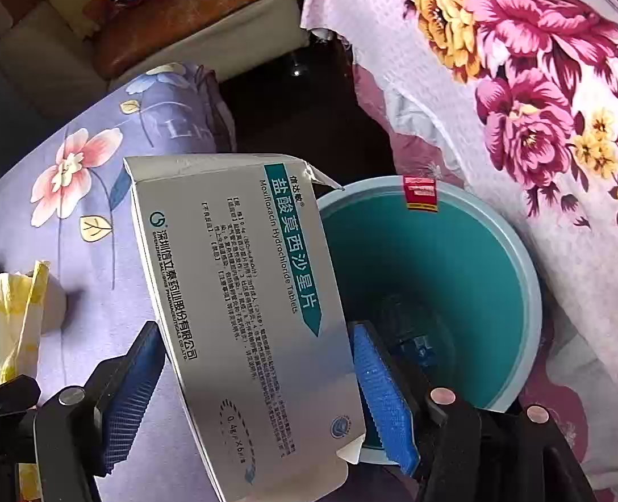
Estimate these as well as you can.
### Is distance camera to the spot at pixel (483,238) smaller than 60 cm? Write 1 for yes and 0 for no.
1

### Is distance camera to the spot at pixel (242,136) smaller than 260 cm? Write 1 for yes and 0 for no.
1

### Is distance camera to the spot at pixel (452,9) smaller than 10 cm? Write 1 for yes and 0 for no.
0

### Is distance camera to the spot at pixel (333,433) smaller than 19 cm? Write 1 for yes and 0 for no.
1

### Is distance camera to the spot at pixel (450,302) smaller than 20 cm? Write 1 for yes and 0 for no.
0

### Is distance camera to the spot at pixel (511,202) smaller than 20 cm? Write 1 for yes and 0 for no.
0

